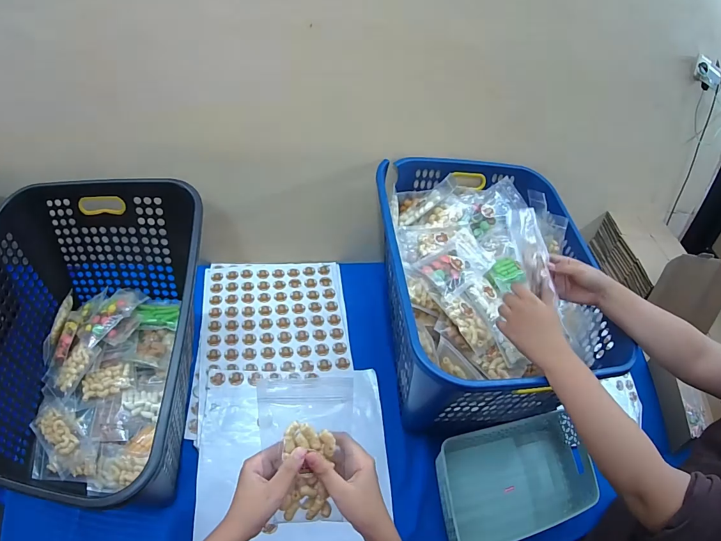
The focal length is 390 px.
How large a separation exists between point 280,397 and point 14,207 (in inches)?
26.32

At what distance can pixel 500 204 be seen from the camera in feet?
2.769

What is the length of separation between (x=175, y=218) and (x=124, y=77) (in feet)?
1.151

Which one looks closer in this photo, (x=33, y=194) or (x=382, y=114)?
(x=33, y=194)

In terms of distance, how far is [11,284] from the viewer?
54.2 cm

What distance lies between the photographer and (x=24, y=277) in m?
0.587

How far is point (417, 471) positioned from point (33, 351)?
2.695 feet

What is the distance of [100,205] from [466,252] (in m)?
0.723

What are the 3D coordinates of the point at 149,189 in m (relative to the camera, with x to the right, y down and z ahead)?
(-0.380, -0.147, 0.627)

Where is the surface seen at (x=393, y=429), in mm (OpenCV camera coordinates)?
(75, 313, 733)

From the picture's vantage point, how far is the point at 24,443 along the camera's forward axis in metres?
0.497

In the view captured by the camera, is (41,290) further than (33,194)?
Yes

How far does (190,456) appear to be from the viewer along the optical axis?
0.610m

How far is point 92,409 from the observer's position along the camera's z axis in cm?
59.6

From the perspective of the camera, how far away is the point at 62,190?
57.9cm

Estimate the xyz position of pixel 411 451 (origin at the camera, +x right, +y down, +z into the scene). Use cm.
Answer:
(11.2, 35.2, 71.1)

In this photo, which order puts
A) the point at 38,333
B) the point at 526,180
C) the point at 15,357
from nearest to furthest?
the point at 15,357, the point at 38,333, the point at 526,180

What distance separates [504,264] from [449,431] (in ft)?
1.166

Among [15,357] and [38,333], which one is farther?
[38,333]

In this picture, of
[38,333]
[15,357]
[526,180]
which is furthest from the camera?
[526,180]

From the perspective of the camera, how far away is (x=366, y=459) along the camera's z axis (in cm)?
37.5

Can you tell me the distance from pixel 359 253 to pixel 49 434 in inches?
33.58

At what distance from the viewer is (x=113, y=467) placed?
529 millimetres
